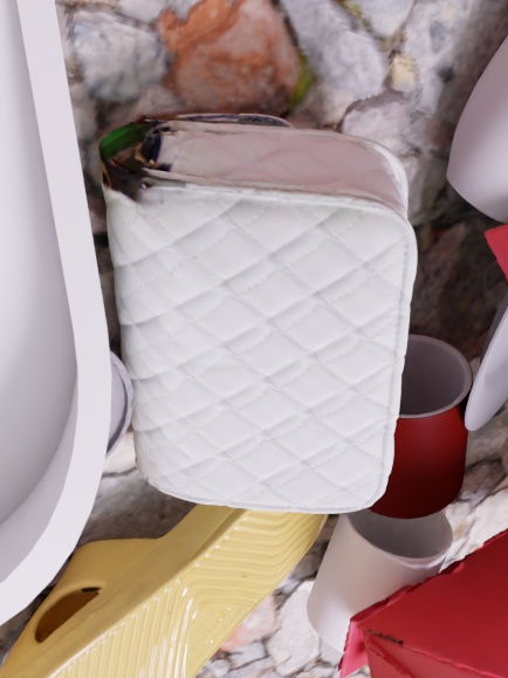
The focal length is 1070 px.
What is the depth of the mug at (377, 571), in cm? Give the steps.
Opposite edges: (311, 624), (445, 512)
Actual size ≈ 11.8 cm
Apparent size = sqrt((445 - 311)^2 + (624 - 512)^2) = 175 px
Distance = focal length * actual size / apparent size = 1070 * 11.8 / 175 = 72.1 cm
